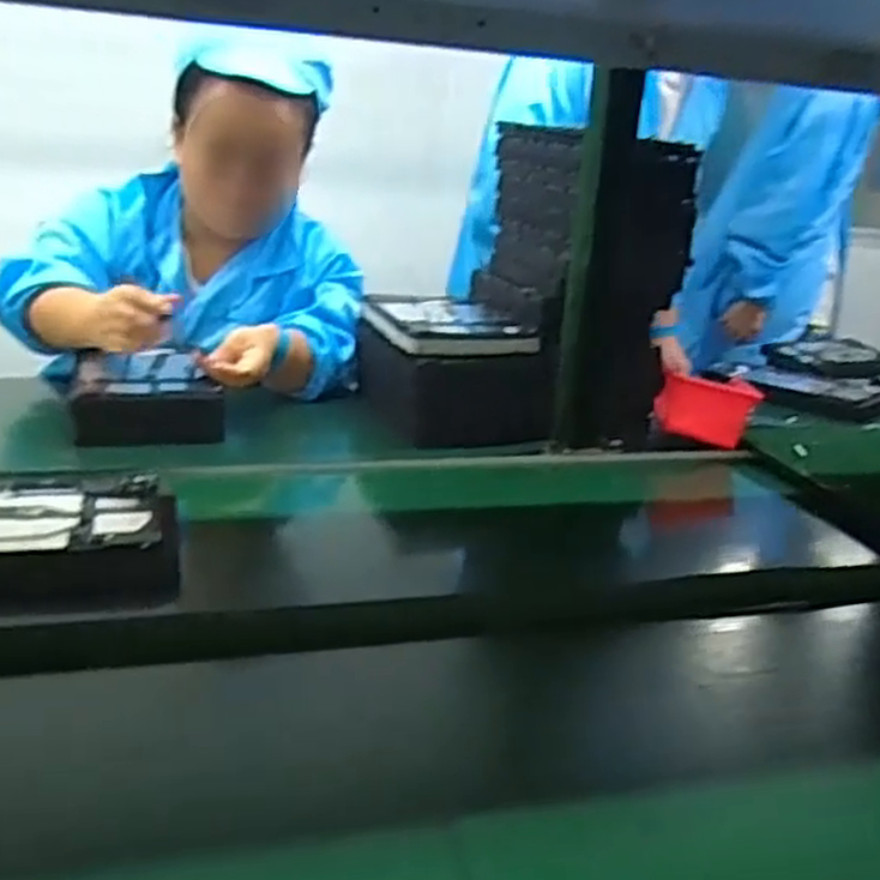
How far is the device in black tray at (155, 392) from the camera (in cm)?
108.9
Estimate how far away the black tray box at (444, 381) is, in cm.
116.8
